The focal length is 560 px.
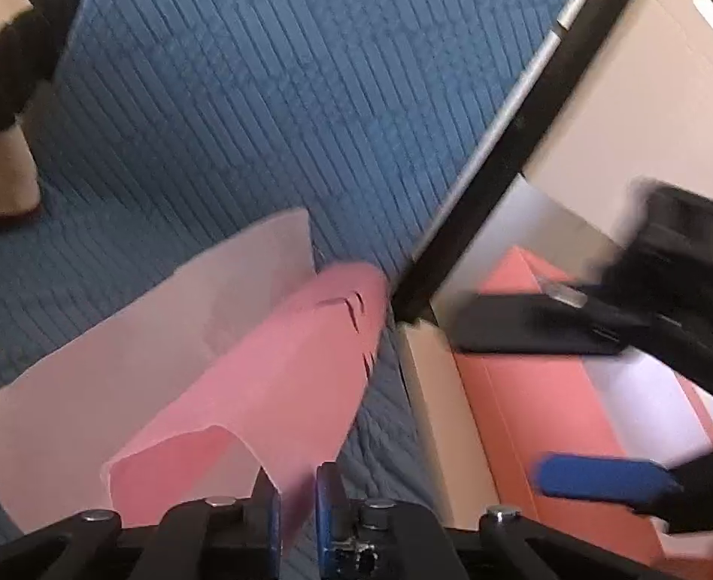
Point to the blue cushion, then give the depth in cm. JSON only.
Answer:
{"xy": [271, 61], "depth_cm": 45.4}

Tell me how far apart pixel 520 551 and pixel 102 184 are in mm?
488

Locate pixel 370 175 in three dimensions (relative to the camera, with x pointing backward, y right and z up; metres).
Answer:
(-0.531, 0.014, 0.107)

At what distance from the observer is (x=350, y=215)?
1.804 ft

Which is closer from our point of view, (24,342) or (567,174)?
(24,342)

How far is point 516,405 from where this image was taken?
0.52 meters

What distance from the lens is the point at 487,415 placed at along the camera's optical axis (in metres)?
0.54

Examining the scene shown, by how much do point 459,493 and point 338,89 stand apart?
1.186ft

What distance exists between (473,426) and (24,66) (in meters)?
0.51

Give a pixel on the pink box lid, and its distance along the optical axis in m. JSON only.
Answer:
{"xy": [517, 417], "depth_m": 0.511}

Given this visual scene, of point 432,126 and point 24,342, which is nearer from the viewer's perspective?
point 24,342

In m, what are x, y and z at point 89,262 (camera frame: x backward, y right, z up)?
(-0.433, -0.215, 0.027)

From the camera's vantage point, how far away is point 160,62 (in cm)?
43.2

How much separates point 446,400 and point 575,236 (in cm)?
26.3

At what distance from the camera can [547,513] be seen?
420 mm

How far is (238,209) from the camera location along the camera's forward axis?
1.727ft

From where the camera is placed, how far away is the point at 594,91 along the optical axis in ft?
1.70

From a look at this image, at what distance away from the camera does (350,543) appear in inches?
3.93

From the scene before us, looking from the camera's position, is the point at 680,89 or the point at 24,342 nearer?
the point at 24,342
